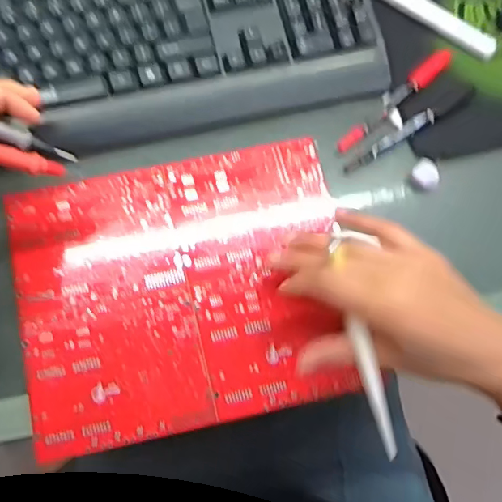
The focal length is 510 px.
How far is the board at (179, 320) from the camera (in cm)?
39.9
